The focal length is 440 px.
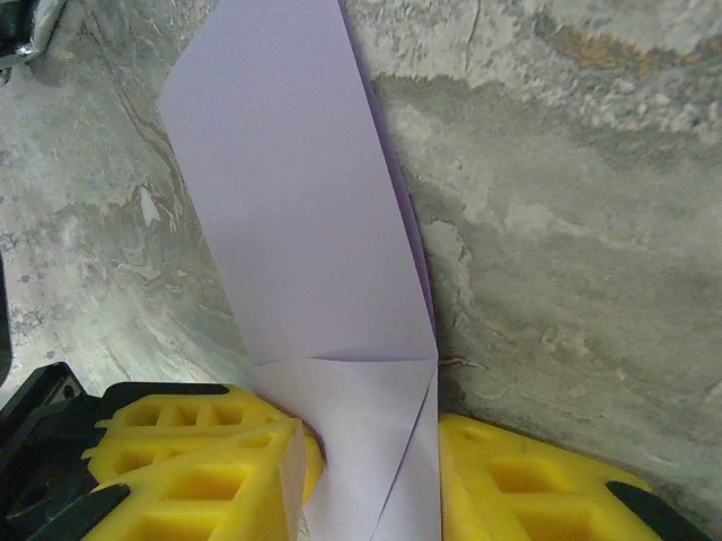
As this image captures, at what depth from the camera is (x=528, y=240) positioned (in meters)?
0.07

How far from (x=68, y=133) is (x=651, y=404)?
0.33m

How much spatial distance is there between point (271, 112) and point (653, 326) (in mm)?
98

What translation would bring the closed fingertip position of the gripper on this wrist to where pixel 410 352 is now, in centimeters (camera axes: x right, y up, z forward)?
(1.0, 1.7, 0.6)

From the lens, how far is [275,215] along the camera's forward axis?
0.413ft

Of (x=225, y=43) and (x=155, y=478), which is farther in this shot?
(x=225, y=43)

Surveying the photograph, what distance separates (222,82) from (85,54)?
0.451 ft

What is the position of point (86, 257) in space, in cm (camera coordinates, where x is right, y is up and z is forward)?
(-21.3, 1.0, 33.7)

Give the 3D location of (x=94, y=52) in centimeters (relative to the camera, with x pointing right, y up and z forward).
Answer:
(-12.6, 10.2, 20.4)

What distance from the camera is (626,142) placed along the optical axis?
0.06 m

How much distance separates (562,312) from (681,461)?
0.03m

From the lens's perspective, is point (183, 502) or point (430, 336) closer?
point (183, 502)

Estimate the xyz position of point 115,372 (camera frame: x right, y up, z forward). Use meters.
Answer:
(-0.210, -0.086, 0.371)

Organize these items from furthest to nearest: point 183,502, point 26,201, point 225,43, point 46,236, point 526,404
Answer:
point 26,201, point 46,236, point 225,43, point 526,404, point 183,502

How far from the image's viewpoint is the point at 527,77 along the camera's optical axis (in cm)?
6.7

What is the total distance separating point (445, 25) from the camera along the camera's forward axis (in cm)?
7.4

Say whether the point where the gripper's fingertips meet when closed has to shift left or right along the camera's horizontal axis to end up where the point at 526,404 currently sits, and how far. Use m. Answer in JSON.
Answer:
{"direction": "right", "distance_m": 0.030}

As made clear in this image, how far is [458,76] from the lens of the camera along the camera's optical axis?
7.5 centimetres

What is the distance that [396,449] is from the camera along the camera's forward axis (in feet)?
0.36

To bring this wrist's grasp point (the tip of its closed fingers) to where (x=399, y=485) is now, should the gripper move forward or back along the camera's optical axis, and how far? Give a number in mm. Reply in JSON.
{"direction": "forward", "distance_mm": 22}

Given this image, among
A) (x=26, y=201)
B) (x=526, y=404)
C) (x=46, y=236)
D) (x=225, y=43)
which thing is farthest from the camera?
(x=26, y=201)

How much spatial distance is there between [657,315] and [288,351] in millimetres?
105

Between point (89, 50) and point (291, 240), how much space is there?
0.17 metres

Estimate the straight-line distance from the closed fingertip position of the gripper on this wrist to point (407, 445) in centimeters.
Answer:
2.0

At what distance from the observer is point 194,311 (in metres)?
0.20

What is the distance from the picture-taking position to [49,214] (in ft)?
1.35

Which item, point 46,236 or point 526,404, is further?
point 46,236
